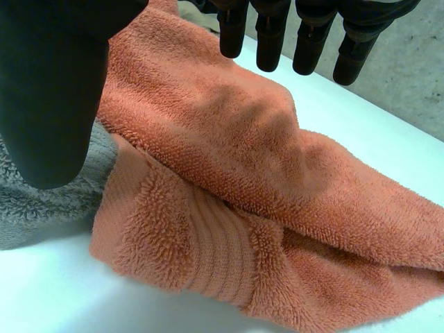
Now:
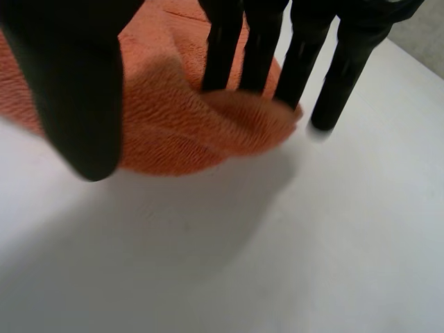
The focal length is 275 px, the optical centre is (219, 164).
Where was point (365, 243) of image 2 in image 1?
out of view
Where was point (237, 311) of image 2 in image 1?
out of view
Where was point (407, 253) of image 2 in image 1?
out of view
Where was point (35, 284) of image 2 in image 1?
out of view
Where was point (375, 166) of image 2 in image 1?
out of view
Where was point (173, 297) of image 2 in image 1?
out of view
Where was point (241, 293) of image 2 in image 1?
out of view
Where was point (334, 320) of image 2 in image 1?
out of view
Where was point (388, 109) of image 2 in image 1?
out of view
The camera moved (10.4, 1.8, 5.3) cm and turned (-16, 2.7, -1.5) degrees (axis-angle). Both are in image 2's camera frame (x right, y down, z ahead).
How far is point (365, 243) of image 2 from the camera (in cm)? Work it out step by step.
Same point in image 1: out of view, so can't triangulate
Depth by eye ≈ 17.9 cm
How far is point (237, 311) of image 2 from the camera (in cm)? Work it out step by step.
Same point in image 1: out of view, so can't triangulate
Depth by eye ≈ 12.5 cm
